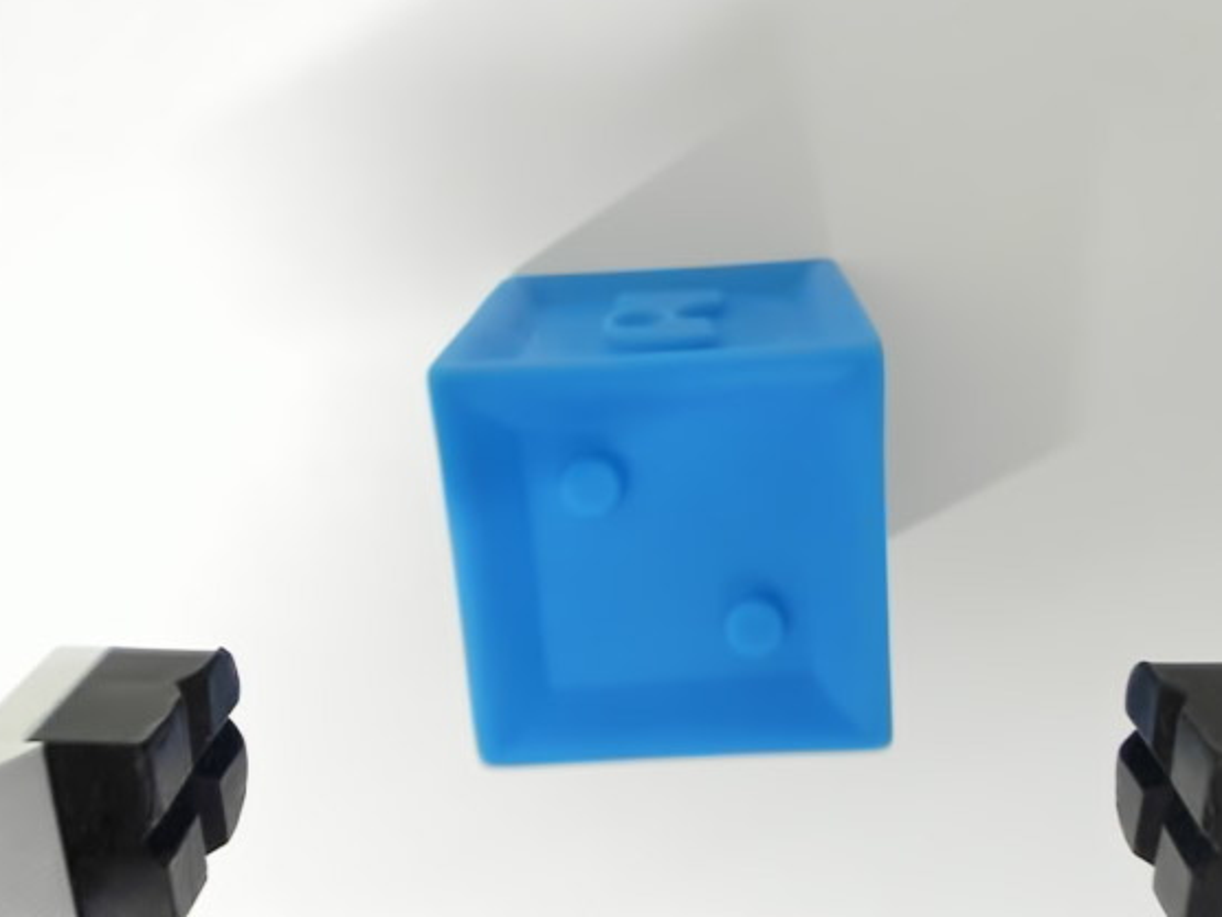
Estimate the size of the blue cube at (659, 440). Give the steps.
True size ~ 7.1 cm
Opposite edges: (652, 270), (673, 756)
Size in pixels = sqrt((673 - 652)**2 + (756 - 270)**2) = 486 px
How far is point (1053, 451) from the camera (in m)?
0.185
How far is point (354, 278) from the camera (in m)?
0.177
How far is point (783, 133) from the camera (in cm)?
17.0
